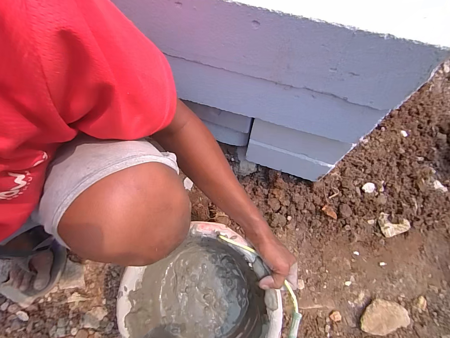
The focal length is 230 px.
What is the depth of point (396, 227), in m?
0.642
